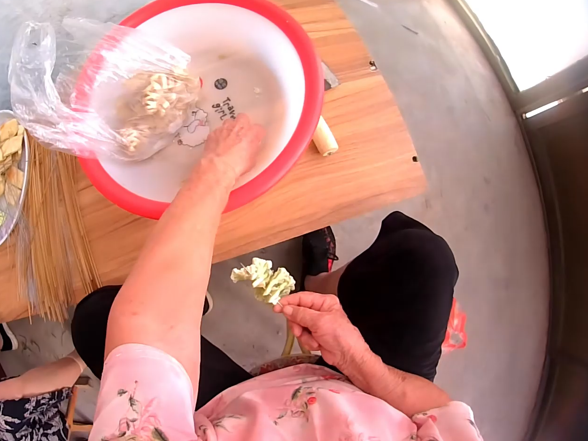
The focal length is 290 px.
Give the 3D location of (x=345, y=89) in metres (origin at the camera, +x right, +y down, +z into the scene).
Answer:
(0.098, -0.224, 0.460)

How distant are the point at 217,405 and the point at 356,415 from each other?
0.203 metres

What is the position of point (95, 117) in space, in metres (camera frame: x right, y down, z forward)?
(-0.281, -0.157, 0.329)

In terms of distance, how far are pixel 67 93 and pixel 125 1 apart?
18.03 inches

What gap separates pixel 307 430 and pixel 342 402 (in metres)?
0.048

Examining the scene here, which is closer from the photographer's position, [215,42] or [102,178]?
[102,178]

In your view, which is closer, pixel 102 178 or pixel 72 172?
pixel 102 178

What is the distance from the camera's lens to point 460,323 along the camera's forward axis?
0.645 metres

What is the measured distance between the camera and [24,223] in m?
0.410

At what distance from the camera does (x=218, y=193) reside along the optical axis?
30.7 cm

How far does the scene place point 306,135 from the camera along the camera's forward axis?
344mm

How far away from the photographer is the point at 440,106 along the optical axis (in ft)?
2.553

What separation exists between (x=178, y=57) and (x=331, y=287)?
1.601ft

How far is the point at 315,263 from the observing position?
686mm

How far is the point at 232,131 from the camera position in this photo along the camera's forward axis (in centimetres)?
35.7

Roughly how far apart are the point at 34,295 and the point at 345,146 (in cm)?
69.9

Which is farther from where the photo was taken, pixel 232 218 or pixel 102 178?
pixel 232 218

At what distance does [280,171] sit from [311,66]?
0.151 metres

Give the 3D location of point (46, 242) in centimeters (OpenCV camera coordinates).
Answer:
(-48.5, 4.3, 41.5)

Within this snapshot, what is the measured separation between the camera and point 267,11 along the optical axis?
336 millimetres

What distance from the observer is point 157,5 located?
1.066 feet
